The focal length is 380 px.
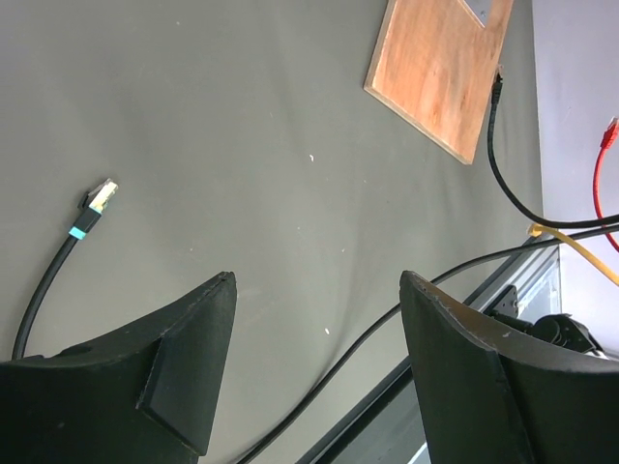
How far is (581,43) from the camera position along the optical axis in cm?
59.4

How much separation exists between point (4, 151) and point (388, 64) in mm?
347

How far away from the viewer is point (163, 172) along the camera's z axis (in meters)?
0.285

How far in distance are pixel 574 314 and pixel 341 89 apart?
797 mm

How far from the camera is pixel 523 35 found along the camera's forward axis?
60.2 cm

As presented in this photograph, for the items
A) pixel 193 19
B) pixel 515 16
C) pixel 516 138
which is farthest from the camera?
pixel 516 138

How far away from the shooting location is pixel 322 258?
39.6 centimetres

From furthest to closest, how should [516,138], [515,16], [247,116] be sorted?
[516,138]
[515,16]
[247,116]

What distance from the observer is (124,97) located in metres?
0.262

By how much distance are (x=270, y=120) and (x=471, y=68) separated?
1.058ft

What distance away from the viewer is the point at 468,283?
0.595 m

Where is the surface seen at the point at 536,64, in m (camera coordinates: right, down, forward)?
(0.383, -0.291, 0.645)

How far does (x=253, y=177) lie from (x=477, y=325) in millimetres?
269

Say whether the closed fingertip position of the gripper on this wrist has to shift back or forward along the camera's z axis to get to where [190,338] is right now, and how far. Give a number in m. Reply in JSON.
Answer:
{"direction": "back", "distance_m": 0.052}

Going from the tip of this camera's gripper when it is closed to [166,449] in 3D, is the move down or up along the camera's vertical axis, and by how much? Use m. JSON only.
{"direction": "down", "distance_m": 0.030}

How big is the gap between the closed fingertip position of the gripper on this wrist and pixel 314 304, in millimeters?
254

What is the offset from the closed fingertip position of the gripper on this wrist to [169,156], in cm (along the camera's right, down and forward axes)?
(-11.1, -7.7, 13.7)

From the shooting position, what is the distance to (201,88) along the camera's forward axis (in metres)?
0.295

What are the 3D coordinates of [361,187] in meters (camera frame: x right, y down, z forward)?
(0.052, -0.050, 0.418)

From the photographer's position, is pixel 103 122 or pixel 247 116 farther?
pixel 247 116

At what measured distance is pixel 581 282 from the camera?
2.627ft

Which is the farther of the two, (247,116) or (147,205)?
(247,116)

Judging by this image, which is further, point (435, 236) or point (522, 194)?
point (522, 194)

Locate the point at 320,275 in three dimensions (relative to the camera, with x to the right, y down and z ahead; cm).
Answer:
(0.6, 4.5, 39.7)

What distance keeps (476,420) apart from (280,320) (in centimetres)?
30.5

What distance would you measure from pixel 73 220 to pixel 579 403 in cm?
28.5

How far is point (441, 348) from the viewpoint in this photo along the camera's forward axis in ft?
0.325
